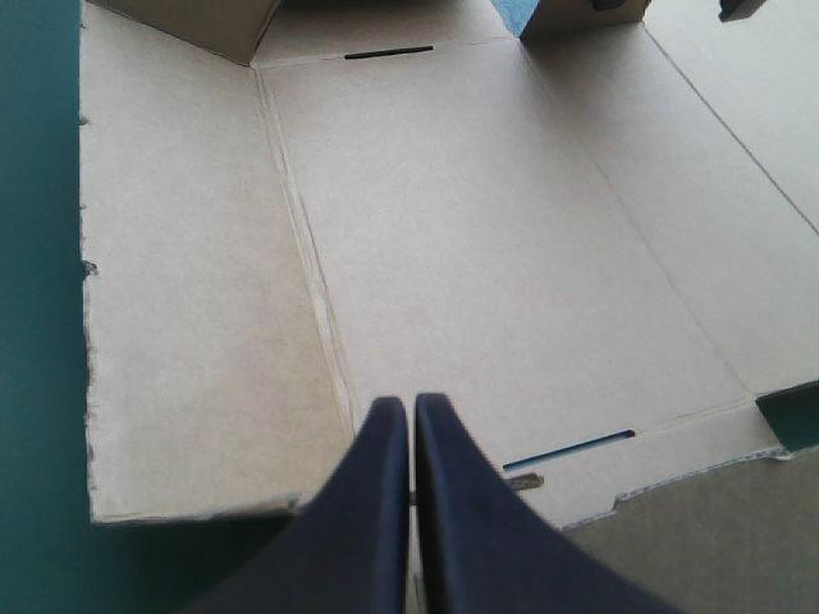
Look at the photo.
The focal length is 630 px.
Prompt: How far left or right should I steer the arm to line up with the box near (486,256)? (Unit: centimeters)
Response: 4.2 cm right.

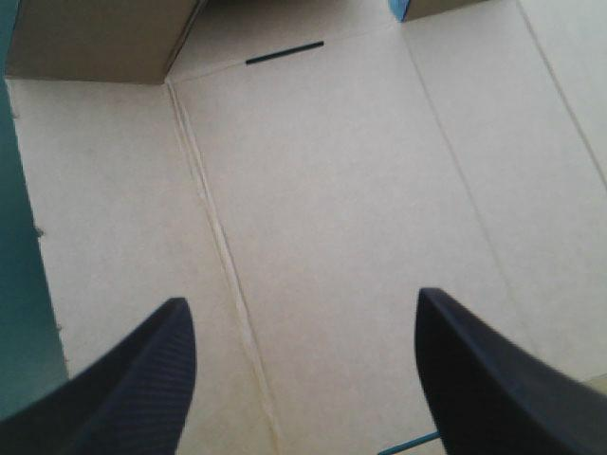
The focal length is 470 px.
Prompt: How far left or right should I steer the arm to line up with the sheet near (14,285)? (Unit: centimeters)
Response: 18.3 cm left.

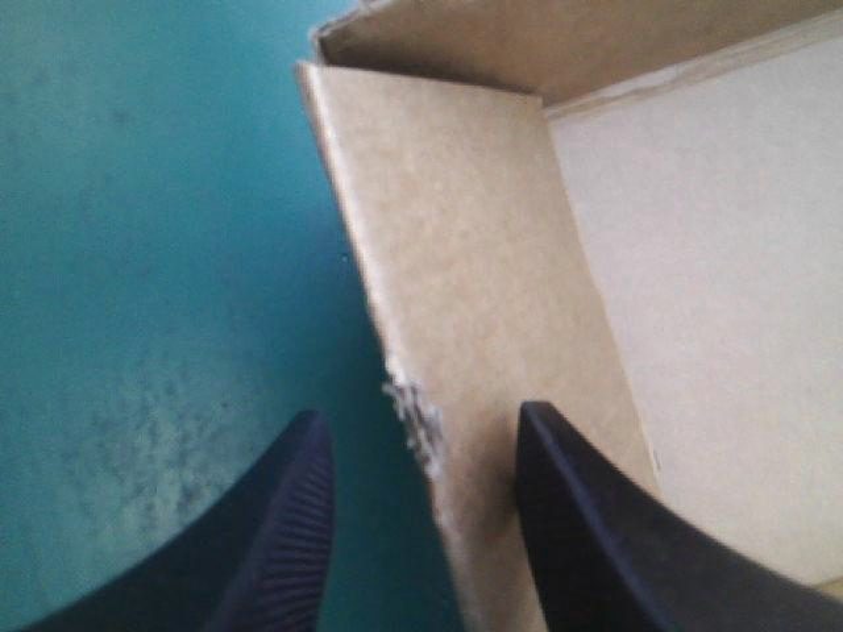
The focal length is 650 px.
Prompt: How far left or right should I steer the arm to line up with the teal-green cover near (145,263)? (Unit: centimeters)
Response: 9.3 cm left.

